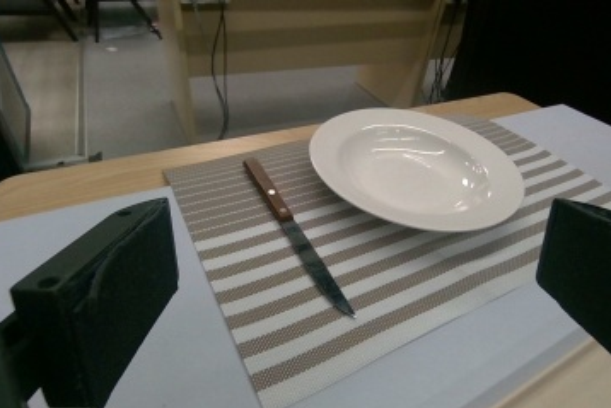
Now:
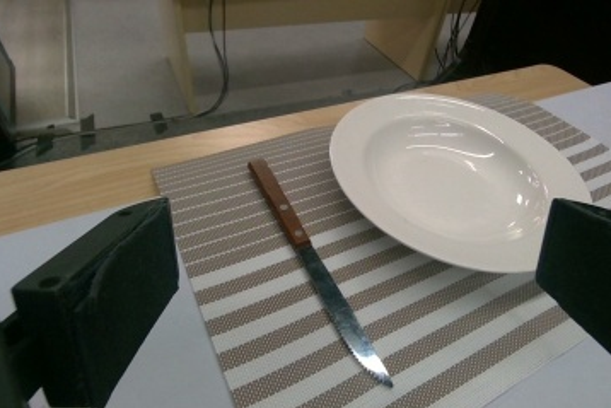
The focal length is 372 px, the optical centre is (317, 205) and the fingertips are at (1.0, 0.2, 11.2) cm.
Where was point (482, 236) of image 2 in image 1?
[434, 212]
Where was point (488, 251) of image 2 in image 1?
[440, 220]
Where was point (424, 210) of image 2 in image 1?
[388, 195]
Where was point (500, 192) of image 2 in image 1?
[450, 178]
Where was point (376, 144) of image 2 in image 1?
[348, 146]
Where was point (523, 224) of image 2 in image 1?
[468, 201]
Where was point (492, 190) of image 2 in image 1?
[443, 177]
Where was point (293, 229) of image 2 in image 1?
[278, 207]
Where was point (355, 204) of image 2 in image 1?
[331, 187]
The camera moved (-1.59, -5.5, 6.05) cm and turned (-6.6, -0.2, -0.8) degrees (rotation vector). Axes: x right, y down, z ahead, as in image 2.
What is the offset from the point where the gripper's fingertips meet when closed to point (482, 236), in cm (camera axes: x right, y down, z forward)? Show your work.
Same point in image 1: (434, 212)
Lens distortion: small
With the camera's turn undone = (434, 212) rotated by (6.6, 0.2, 0.8) degrees = (436, 171)
Shift in y = 171 - 236 = -65 px
Pixels from centre = 171 - 205 = -34 px
Depth = (focal length × move down - pixels from centre × move ahead) / shift = (372 × (-5.5) - (-34) × 6.05) / (-65) = (-2046 - (-205.7)) / (-65) = -1840.3 / (-65) = 28.3 cm
Right of the camera = (x - centre x) × depth / focal length = (482 - 317) × 28.3 / 372 = 12.6 cm
Down from the camera = (y - centre y) × depth / focal length = (236 - 205) × 28.3 / 372 = 2.4 cm
Offset = (right, down, depth) - fingertips = (12.6, 2.4, 28.3) - (1.0, 0.2, 11.2) = (11.6, 2.2, 17.1) cm
If I closed now, would that point be between the fingertips? no
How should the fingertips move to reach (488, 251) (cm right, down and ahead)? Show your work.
Same point in image 1: (440, 220)
Lens distortion: small
With the camera's turn undone = (440, 220) rotated by (6.6, 0.2, 0.8) degrees = (442, 179)
Shift in y = 179 - 251 = -72 px
Pixels from centre = 179 - 205 = -26 px
Depth = (focal length × move down - pixels from centre × move ahead) / shift = (372 × (-5.5) - (-26) × 6.05) / (-72) = (-2046 - (-157.3)) / (-72) = -1888.7 / (-72) = 26.2 cm
Right of the camera = (x - centre x) × depth / focal length = (488 - 317) × 26.2 / 372 = 12.0 cm
Down from the camera = (y - centre y) × depth / focal length = (251 - 205) × 26.2 / 372 = 3.2 cm
Offset = (right, down, depth) - fingertips = (12.0, 3.2, 26.2) - (1.0, 0.2, 11.2) = (11.0, 3.0, 15.0) cm
If I closed now, would that point be between the fingertips? no
